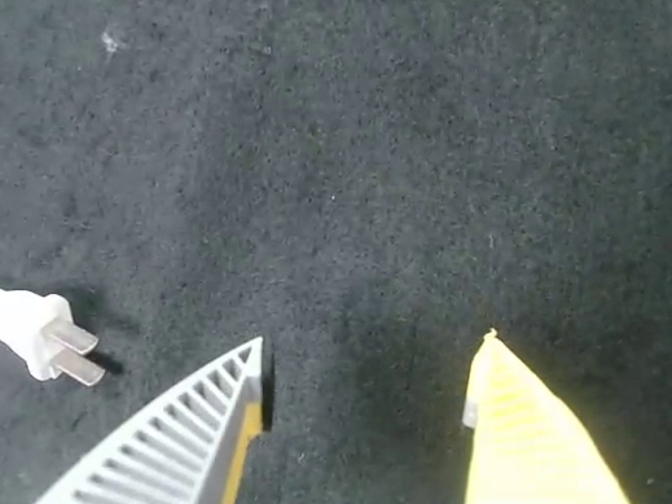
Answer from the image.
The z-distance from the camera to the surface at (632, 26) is 6.9 in.
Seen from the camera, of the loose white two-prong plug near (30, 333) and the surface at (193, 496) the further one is the loose white two-prong plug near (30, 333).
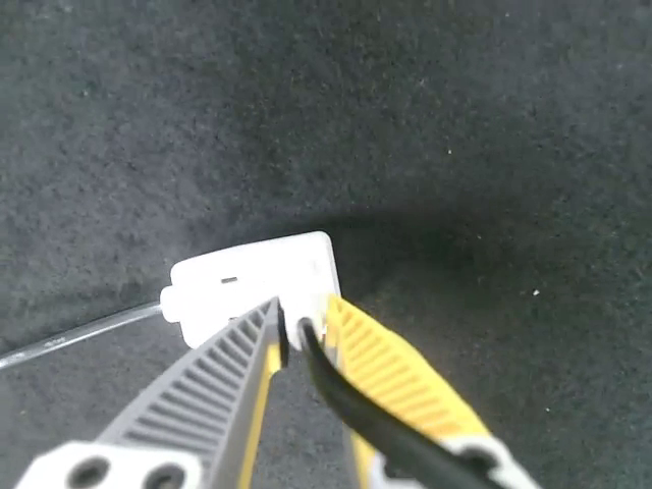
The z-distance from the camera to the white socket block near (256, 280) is 5.4 in.
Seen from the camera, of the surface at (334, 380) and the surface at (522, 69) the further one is the surface at (522, 69).
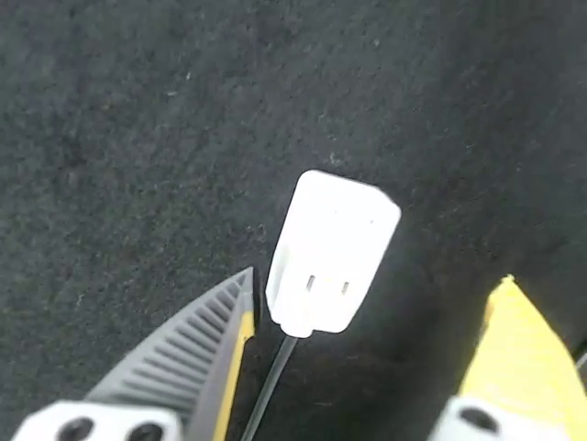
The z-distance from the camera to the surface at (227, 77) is 4.9 in.
